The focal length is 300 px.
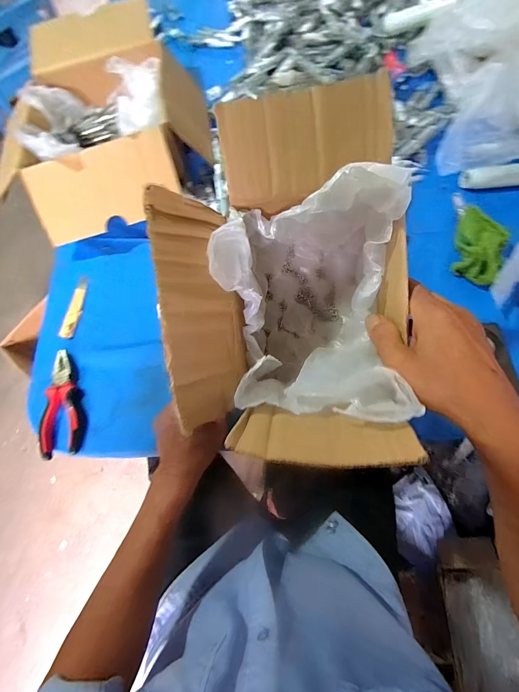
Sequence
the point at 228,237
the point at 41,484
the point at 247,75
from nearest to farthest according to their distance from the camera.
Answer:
the point at 228,237 < the point at 247,75 < the point at 41,484

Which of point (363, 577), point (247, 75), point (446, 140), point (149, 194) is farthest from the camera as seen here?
point (247, 75)

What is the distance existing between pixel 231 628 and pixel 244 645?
2.2 cm

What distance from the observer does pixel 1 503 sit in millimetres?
1038

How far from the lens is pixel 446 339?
0.239 meters

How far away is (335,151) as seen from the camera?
0.258 metres

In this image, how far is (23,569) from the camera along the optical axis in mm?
965

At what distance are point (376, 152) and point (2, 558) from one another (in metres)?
1.462

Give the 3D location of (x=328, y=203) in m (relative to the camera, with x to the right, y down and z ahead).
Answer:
(0.062, -0.129, 0.274)

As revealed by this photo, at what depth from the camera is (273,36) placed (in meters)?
0.661

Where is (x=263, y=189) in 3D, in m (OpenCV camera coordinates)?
(0.003, -0.140, 0.271)

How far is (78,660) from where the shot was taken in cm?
29.5

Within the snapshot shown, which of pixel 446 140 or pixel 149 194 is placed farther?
pixel 446 140

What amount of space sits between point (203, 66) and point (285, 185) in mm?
689

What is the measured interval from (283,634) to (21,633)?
106.8 centimetres

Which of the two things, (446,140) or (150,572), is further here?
(446,140)

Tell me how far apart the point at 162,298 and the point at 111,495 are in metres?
1.060

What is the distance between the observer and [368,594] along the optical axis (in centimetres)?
42.5

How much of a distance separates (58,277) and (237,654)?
57.9 centimetres

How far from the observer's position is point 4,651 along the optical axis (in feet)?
2.875

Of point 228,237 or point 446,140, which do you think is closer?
point 228,237

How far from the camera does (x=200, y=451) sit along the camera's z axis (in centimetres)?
40.1

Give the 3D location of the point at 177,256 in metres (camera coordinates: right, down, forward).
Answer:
(-0.065, -0.070, 0.238)
